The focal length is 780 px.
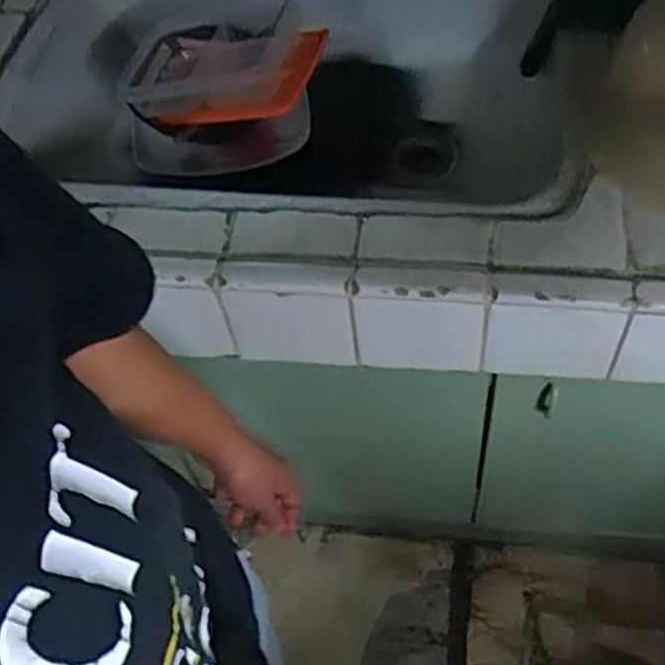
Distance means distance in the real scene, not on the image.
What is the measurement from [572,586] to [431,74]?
32.07 inches

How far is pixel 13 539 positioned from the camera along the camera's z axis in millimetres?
228

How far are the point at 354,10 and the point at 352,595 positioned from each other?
894mm

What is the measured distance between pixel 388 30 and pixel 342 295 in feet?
1.80

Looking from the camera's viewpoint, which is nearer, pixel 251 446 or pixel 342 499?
pixel 251 446

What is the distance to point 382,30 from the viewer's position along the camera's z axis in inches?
40.72

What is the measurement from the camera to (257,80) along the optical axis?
31.65 inches

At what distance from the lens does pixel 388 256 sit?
63.7cm

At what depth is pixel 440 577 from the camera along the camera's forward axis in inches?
49.57

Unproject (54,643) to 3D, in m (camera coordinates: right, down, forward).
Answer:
(-0.081, 0.091, 0.232)

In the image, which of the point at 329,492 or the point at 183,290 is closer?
the point at 183,290

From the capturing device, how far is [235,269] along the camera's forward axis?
0.64 m

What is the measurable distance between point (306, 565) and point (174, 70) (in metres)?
0.80

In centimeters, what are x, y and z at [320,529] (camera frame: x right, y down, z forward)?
(-1.9, 32.7, 129.6)

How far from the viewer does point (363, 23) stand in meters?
1.05

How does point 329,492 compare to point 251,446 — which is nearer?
point 251,446

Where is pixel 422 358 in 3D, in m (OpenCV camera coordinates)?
(0.079, 0.022, 0.679)

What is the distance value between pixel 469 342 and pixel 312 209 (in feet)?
0.59

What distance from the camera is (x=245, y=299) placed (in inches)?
25.60

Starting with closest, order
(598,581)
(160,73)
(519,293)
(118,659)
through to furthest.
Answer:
(118,659) → (519,293) → (160,73) → (598,581)

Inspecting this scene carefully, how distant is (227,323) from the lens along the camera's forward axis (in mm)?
682

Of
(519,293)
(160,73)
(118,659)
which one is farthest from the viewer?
(160,73)

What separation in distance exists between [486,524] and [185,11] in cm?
88.1
